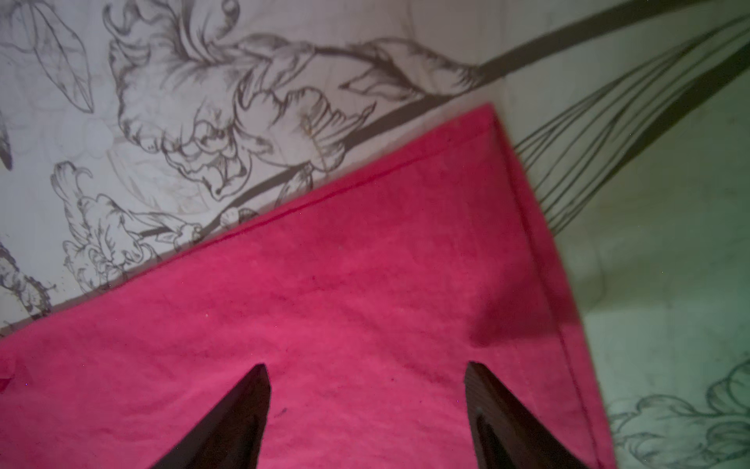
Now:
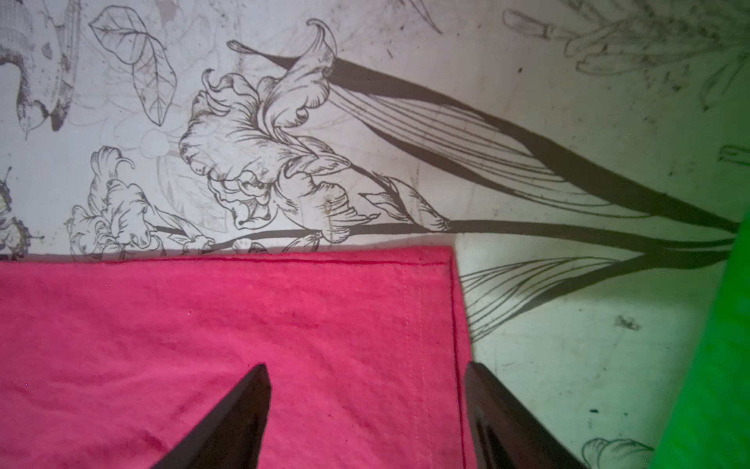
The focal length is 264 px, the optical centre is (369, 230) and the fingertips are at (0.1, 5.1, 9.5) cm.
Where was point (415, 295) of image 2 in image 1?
[455, 195]
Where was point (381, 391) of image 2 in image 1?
[445, 336]
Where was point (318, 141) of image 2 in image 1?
[263, 37]
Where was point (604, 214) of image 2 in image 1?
out of view
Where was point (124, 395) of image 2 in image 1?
[186, 412]
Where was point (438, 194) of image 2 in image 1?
[449, 33]
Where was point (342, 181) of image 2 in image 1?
[312, 79]
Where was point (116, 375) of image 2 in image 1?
[171, 396]
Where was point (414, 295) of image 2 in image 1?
[455, 195]
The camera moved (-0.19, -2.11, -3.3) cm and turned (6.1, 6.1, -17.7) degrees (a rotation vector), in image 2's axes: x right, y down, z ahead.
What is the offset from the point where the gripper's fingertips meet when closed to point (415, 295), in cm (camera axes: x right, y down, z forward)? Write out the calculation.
In image 1: (455, 195)
Lens distortion: small, but non-square pixels can throw off triangulation
Estimated depth ≈ 12.2 cm
Right of the camera ≈ 2.1 cm
Down from the camera ≈ 2.8 cm
Offset = (right, down, depth) - fingertips = (2.1, 2.8, 12.2) - (0.1, 5.1, 9.5) = (2.0, -2.3, 2.7) cm
Would the fingertips close on that exact spot? no
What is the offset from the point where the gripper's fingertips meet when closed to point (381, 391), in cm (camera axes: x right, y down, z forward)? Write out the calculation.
In image 1: (445, 336)
Lens distortion: small
Corrected for the turn = (445, 336) rotated by (-6.1, -6.1, 17.7) degrees = (378, 382)
Disparity in y = 382 - 391 = -9 px, too small to triangulate
Estimated depth ≈ 13.7 cm
Right of the camera ≈ 0.6 cm
Down from the camera ≈ 7.8 cm
Offset = (right, down, depth) - fingertips = (0.6, 7.8, 13.7) - (0.1, 5.1, 9.5) = (0.5, 2.7, 4.2) cm
Would the fingertips close on that exact spot? no
